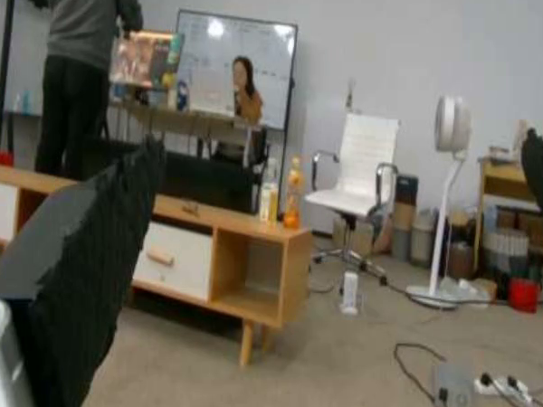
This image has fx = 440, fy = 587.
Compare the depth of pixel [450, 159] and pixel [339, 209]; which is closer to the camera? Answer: pixel [339, 209]
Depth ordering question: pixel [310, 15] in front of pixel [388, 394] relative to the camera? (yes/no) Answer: no
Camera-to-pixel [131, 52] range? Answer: about 3.41 m
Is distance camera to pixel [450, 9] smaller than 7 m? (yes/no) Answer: yes
